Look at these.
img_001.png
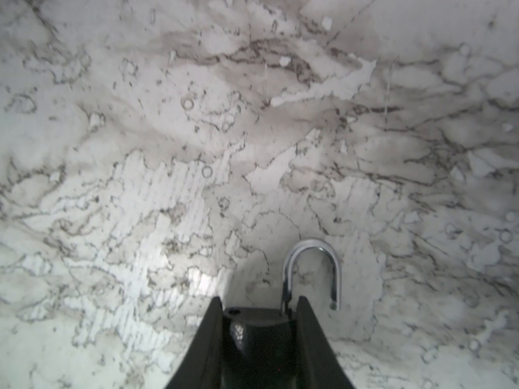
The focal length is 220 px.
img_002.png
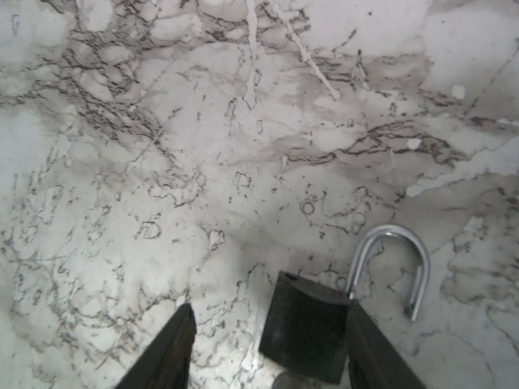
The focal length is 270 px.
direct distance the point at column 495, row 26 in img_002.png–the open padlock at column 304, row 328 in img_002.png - 125 mm.
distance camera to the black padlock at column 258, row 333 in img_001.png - 80 mm.
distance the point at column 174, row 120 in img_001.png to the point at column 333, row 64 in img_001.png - 76 mm.
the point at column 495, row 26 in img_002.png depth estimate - 91 mm.
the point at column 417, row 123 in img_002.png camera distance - 101 mm.
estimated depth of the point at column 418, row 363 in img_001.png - 100 mm.
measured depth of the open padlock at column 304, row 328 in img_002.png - 103 mm.
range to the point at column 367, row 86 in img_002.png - 108 mm.
